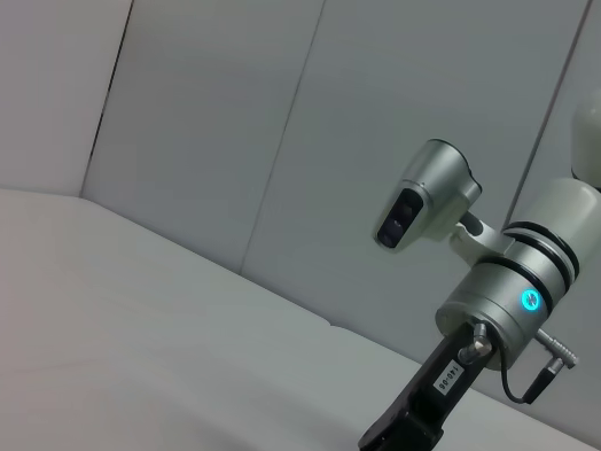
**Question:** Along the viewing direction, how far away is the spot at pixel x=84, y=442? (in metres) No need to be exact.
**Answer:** It's roughly 0.49 m from the lens.

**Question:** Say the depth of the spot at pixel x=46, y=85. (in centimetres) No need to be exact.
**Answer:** I'd estimate 117 cm.

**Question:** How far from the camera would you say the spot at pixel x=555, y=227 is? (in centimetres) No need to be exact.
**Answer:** Roughly 49 cm.

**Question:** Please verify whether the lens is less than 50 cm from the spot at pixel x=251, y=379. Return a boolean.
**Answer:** false

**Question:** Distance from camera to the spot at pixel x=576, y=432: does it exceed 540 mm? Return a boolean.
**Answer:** true

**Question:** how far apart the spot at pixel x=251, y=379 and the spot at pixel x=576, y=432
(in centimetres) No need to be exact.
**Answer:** Straight line: 42 cm.

